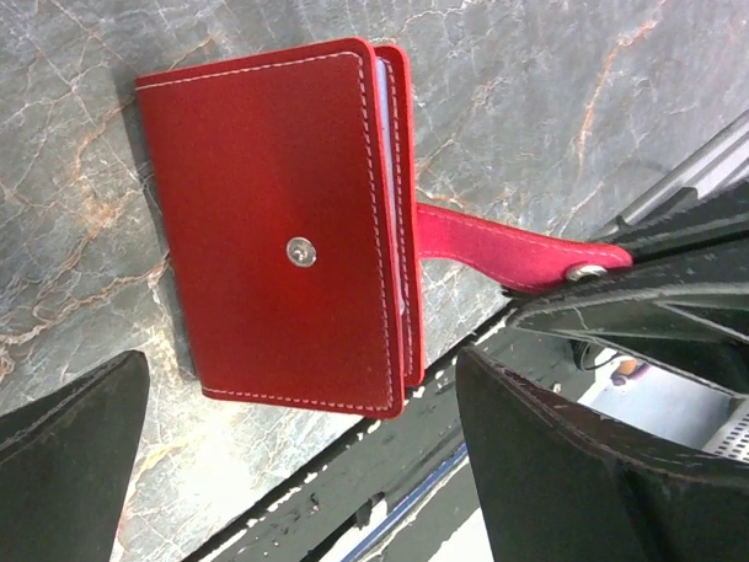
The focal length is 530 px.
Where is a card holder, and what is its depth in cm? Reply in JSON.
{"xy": [282, 234], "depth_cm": 15.3}
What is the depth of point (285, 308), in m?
0.162
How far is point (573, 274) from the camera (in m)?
0.141
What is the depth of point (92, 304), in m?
0.165
